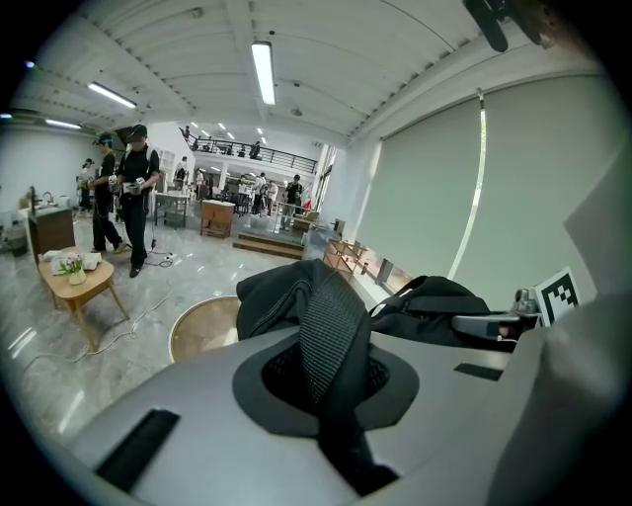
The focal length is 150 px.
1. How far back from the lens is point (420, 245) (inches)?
~47.6in
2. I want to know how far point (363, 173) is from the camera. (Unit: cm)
~224.6cm
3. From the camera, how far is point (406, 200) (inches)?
~57.3in
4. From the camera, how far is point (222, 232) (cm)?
~296.3cm
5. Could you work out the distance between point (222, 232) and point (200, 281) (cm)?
~177.5cm
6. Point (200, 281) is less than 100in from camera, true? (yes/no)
yes
